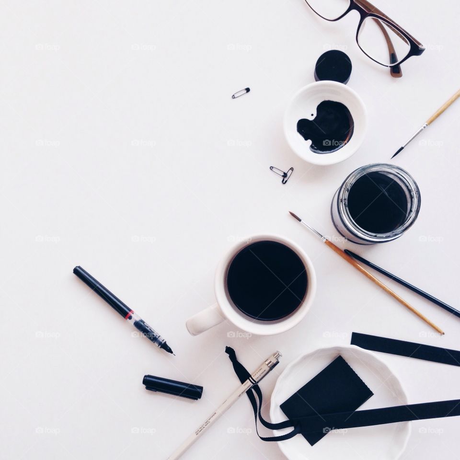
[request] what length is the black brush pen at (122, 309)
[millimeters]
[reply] 123 millimeters.
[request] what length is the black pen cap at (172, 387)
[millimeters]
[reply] 57 millimeters.
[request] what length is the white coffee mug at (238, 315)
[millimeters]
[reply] 117 millimeters.
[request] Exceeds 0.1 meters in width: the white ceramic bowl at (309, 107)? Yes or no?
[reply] No.
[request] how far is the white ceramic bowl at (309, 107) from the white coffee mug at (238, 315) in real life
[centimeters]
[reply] 20.5 centimeters.
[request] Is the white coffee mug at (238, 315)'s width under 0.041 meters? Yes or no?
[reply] No.
